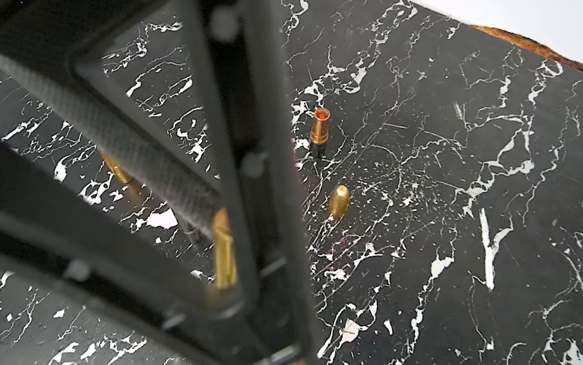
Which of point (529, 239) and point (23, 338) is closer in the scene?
point (23, 338)

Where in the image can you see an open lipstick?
[320, 127]

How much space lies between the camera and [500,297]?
365 mm

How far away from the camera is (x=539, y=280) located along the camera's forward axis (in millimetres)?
373

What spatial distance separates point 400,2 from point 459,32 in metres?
0.10

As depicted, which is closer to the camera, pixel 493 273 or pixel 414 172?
pixel 493 273

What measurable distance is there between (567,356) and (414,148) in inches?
8.73

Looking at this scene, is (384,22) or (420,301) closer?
(420,301)

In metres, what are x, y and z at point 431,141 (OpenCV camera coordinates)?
(0.165, -0.047, 0.445)

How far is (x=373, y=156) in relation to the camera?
0.43m

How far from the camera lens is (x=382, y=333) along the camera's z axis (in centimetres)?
34.7

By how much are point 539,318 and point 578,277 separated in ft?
0.20

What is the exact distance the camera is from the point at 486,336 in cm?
34.9

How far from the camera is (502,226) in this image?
39.8 centimetres

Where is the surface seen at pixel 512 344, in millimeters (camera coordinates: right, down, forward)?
(192, 131, 346)

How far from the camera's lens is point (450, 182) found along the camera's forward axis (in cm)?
42.1

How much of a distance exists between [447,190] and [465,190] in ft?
0.07

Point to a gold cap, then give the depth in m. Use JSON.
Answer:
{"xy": [339, 201], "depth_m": 0.383}

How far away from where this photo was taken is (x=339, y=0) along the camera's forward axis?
569 millimetres
